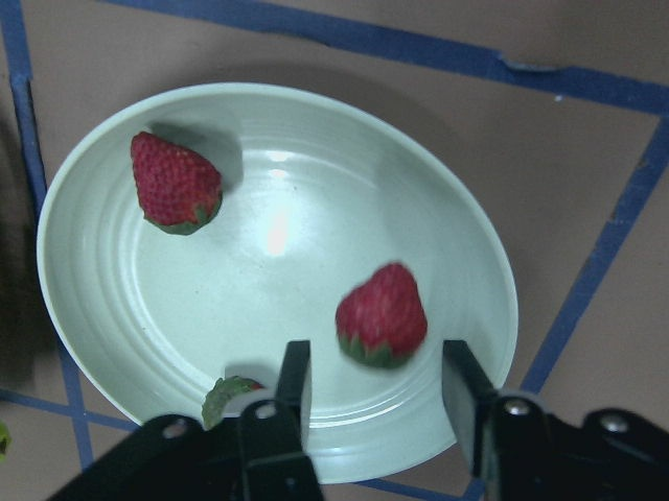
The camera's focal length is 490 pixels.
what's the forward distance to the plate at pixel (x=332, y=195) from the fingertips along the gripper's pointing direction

Approx. 1.5 inches.

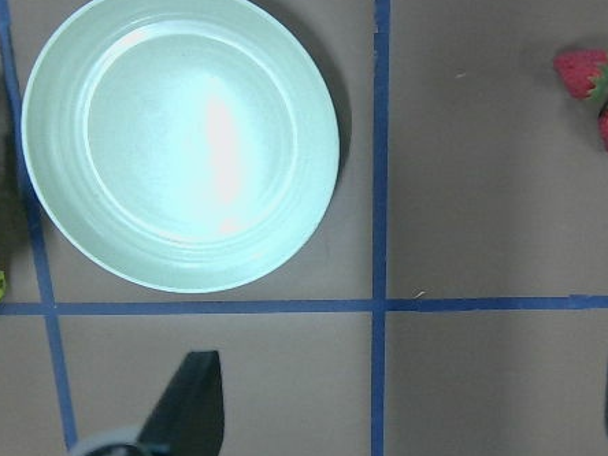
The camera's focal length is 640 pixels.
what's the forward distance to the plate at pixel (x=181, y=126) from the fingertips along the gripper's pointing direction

Approx. 10.4 inches.

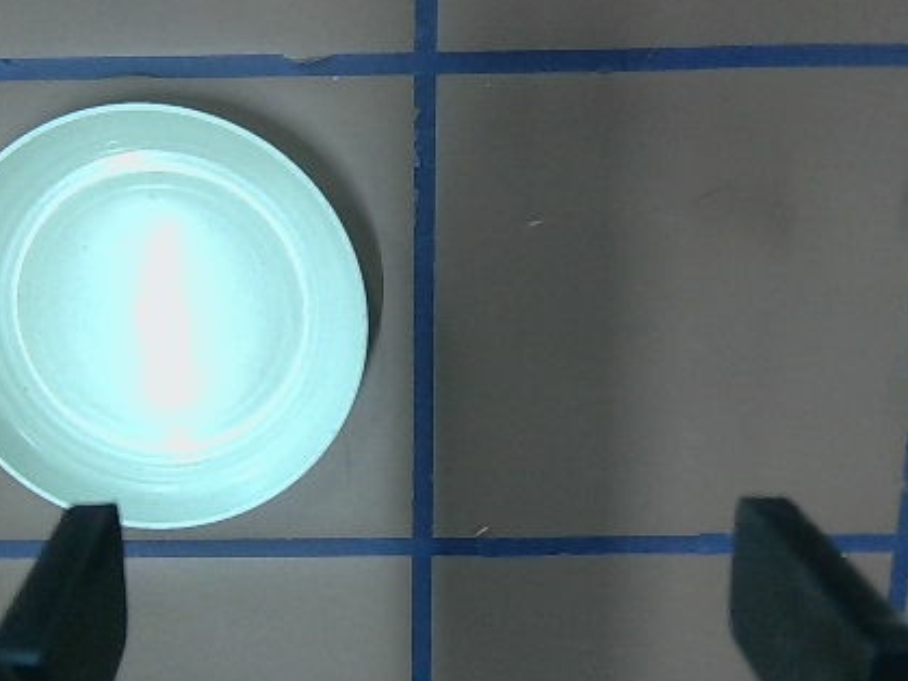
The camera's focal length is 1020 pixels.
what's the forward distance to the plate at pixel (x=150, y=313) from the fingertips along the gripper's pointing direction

Approx. 12.2 inches.

